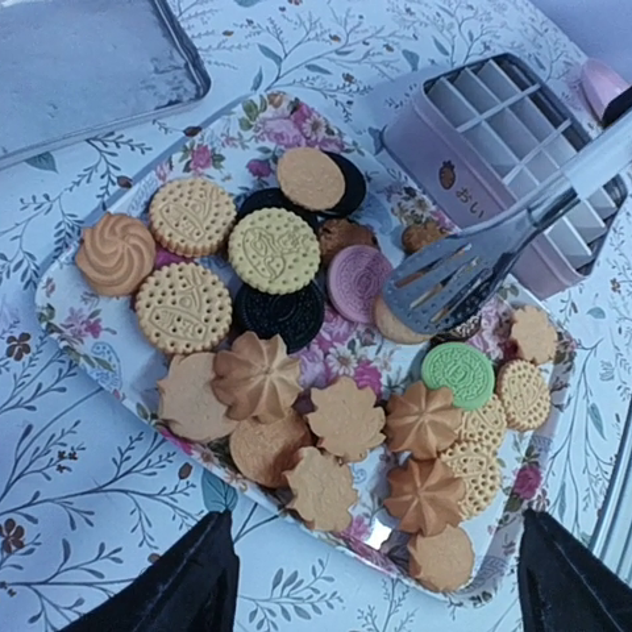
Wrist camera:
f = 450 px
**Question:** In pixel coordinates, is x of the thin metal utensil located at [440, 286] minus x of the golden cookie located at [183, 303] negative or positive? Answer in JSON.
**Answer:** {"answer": "positive"}

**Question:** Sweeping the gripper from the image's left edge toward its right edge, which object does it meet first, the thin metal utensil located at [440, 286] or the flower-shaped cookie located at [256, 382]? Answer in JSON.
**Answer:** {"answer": "the flower-shaped cookie"}

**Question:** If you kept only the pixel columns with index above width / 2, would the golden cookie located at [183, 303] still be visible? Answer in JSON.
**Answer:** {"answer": "no"}

